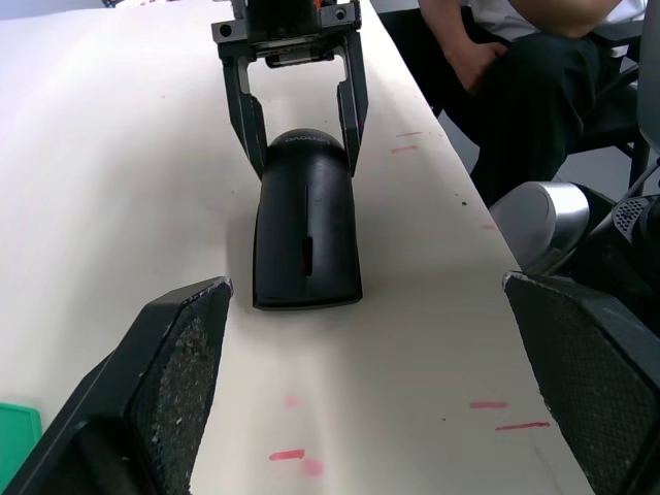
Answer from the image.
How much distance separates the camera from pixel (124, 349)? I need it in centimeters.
6.4 cm.
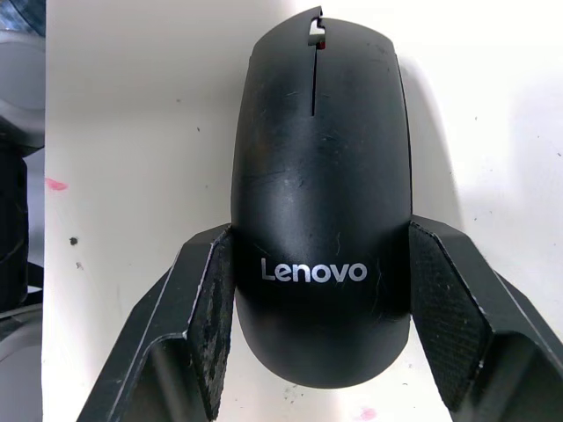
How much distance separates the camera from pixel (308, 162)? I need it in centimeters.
8.7 cm.
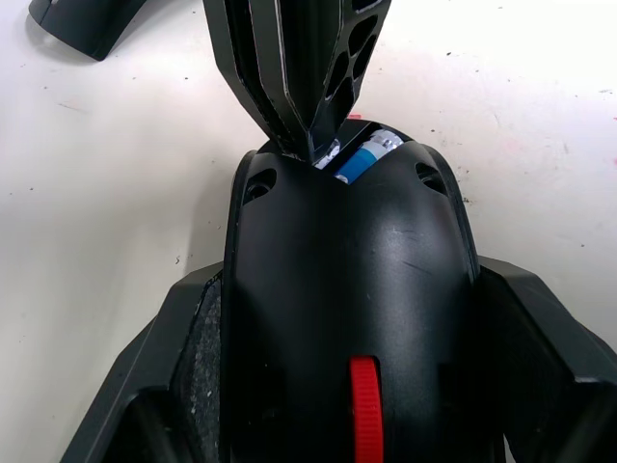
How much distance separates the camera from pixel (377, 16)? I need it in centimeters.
7.4 cm.
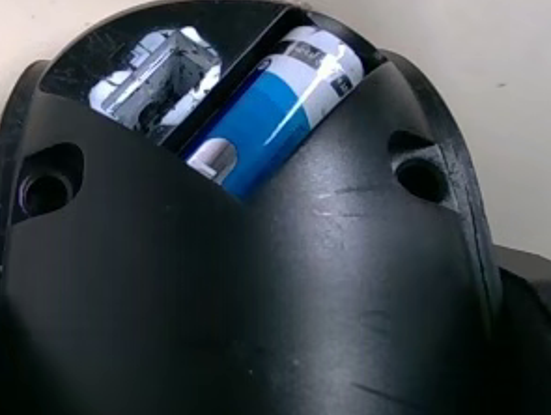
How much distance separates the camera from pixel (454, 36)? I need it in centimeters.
13.4 cm.
